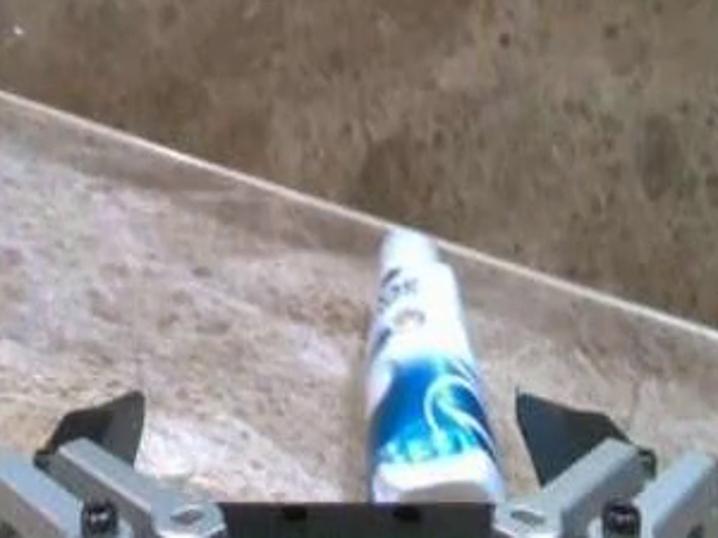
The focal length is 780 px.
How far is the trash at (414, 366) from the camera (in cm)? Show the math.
Real size ≈ 3.4 cm
Edges: (365, 368), (475, 364)
Size in the image = sqrt((475 - 365)^2 + (368 - 364)^2) = 110 px
Depth = focal length * real size / size in the image = 780 * 3.4 / 110 = 24.1 cm
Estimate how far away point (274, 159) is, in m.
0.43
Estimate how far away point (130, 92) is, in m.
0.46
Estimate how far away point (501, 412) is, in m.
0.29
